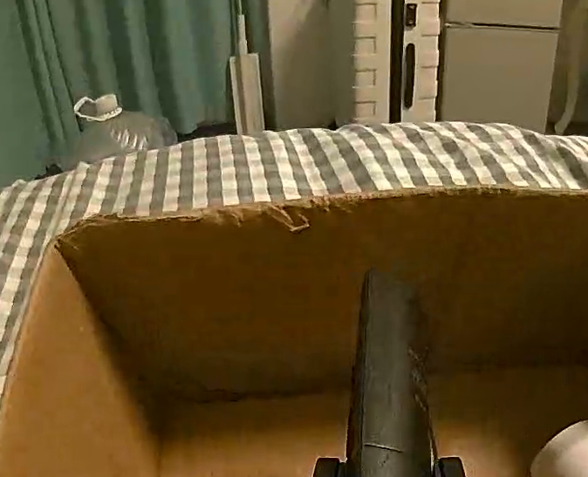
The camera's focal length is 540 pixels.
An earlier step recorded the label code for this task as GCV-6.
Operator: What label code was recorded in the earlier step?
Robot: The recorded label code was GCV-6.
Operator: Let me check the distance from the point @ <498, 29> to the open cardboard box @ <249, 257>. (Unit: feet)
Robot: ~5.4 feet
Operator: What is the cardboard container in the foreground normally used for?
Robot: It is normally used for storing or carrying things.
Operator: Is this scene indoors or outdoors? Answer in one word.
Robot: Indoors
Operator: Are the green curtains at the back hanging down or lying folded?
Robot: Hanging down
